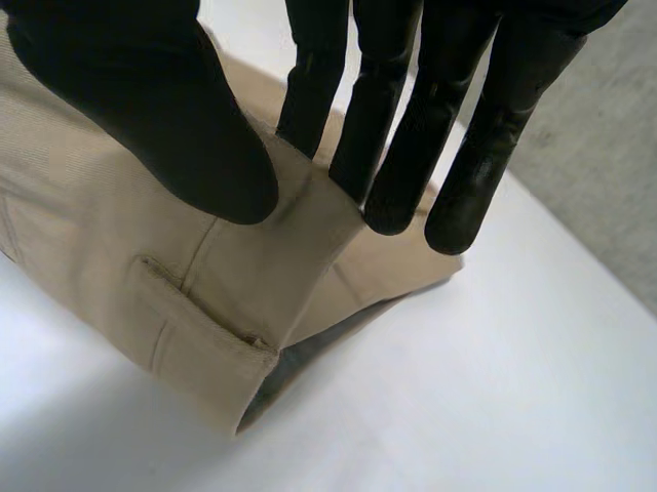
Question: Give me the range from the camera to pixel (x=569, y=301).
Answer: Around 21.1 inches.

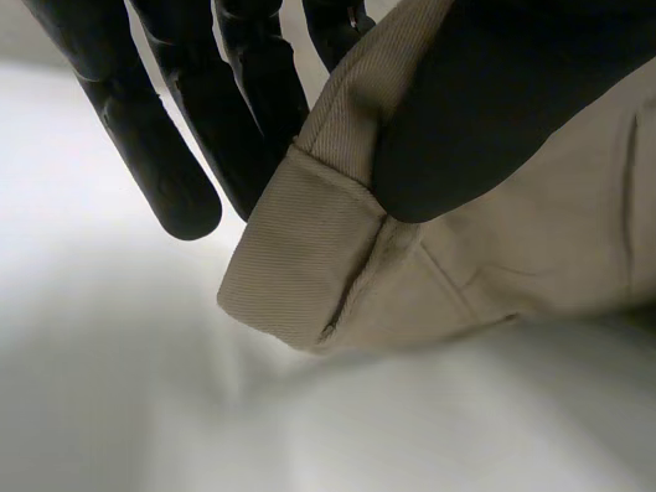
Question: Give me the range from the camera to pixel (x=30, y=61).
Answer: Around 22.2 inches.

